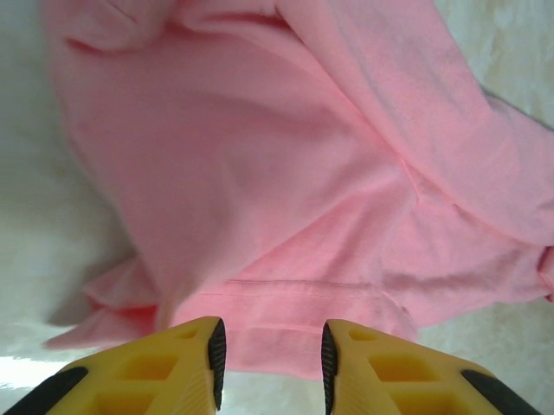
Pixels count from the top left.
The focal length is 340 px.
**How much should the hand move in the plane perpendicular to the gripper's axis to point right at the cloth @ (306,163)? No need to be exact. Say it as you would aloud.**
Right by two centimetres, up by two centimetres

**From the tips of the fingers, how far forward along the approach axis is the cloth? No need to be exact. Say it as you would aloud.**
Nine centimetres

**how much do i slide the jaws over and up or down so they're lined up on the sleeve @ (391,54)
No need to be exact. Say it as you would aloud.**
Right by six centimetres, up by seven centimetres

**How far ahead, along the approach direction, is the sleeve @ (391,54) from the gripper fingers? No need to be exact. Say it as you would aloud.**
Twelve centimetres

